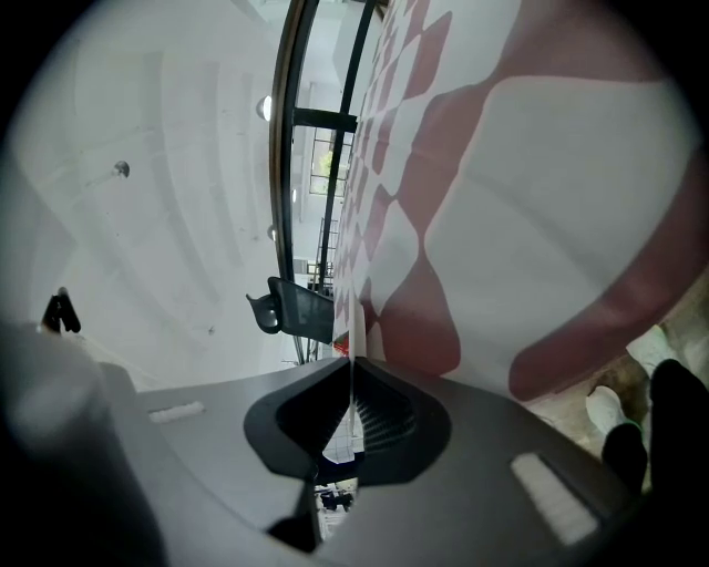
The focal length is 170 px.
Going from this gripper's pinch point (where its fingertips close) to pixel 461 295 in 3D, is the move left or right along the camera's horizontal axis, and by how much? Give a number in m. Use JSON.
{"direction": "right", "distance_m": 0.050}

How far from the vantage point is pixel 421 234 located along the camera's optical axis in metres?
0.10

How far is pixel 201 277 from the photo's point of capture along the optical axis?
3037mm

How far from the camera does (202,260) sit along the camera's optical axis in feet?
9.94

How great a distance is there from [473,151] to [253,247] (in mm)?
5846

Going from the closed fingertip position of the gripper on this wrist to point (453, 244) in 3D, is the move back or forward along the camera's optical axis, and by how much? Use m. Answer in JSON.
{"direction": "back", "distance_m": 0.038}

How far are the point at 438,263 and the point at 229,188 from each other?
5.14m

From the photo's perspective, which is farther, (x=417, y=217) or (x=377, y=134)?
(x=377, y=134)

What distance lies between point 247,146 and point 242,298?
4.09 m

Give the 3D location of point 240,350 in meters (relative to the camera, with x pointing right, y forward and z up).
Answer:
(-2.937, 3.621, -1.814)

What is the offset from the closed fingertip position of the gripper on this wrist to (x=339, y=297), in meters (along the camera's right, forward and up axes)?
(-0.039, 0.365, 0.003)

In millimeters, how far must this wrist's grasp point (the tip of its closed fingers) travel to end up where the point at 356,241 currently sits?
229

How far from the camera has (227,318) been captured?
348.5 centimetres

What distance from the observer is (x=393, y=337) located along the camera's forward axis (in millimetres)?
120

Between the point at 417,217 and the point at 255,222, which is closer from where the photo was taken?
the point at 417,217

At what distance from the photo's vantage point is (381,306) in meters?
0.15

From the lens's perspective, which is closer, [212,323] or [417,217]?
[417,217]

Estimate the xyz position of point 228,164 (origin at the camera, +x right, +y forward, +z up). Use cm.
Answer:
(-306.2, 299.2, 278.1)

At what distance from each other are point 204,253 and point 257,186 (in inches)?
105.54

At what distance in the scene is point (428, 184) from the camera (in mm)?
89

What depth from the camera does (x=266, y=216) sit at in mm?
5196

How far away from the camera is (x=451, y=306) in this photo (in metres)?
0.07

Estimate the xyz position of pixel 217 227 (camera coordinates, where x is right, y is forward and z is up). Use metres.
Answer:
(-3.374, 3.327, 1.275)

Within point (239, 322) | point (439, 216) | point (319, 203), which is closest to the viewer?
point (439, 216)

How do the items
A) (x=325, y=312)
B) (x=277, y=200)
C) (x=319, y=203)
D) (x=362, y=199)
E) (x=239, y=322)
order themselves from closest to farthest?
(x=362, y=199) → (x=277, y=200) → (x=325, y=312) → (x=239, y=322) → (x=319, y=203)

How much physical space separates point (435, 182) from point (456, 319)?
0.07m
